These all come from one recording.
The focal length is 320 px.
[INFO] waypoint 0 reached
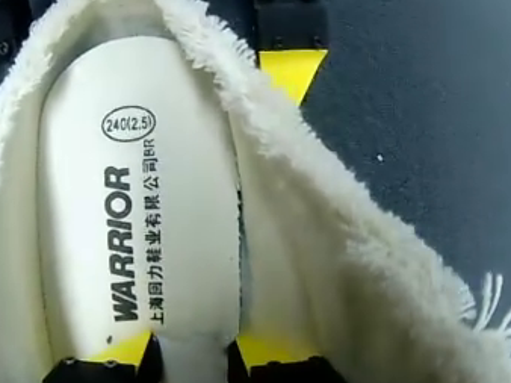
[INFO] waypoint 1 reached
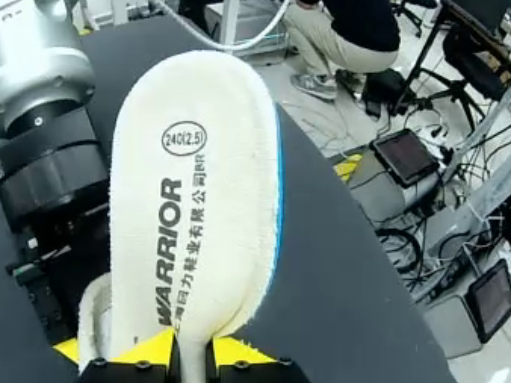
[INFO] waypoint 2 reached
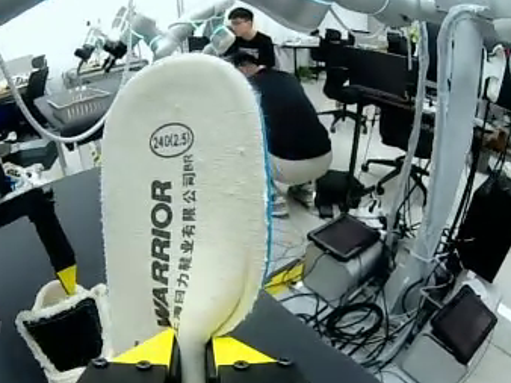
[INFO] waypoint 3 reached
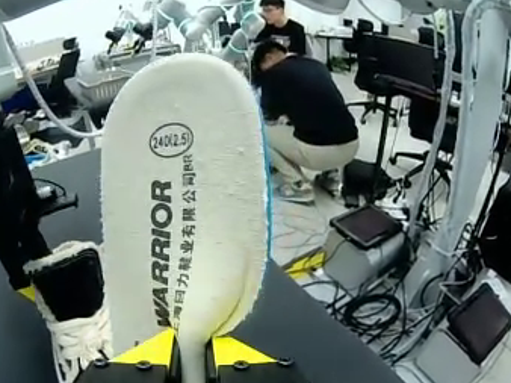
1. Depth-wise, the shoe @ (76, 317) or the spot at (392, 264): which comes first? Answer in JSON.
{"result": "shoe @ (76, 317)"}
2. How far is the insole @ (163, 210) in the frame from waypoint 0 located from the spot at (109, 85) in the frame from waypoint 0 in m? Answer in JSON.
{"result_m": 0.044}
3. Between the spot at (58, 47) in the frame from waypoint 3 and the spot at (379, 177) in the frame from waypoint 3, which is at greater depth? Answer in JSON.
{"result": "spot at (58, 47) in the frame from waypoint 3"}
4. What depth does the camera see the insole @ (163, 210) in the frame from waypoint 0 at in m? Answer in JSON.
{"result_m": 0.094}
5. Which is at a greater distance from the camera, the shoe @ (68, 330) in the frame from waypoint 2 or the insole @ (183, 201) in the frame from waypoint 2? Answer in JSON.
{"result": "shoe"}
